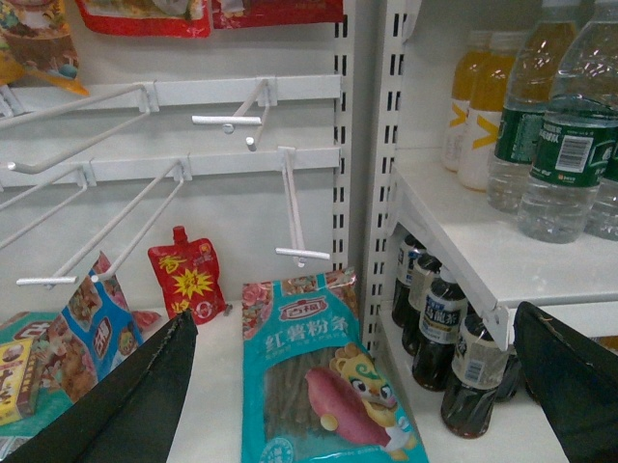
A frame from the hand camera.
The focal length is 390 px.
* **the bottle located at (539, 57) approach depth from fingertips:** 33.8 cm
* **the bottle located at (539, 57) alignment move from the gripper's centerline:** right by 20.9 cm, up by 3.7 cm
